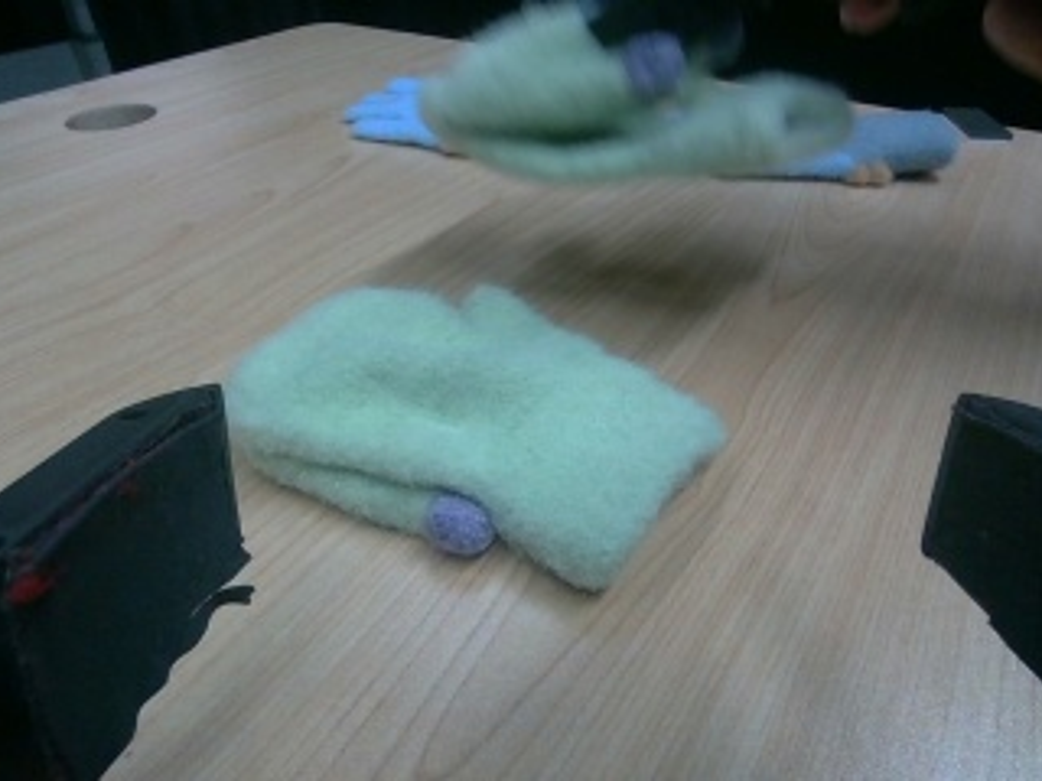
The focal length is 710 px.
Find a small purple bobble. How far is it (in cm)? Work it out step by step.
Location: (460, 519)
Endpoints: (428, 523), (490, 523)
Apparent size = 490 - 428 = 62 px
Physical size: about 1.3 cm
Depth = focal length * physical size / apparent size = 710 * 1.3 / 62 = 14.9 cm
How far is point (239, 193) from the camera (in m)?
0.32
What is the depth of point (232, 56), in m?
0.52
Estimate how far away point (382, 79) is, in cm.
45.9
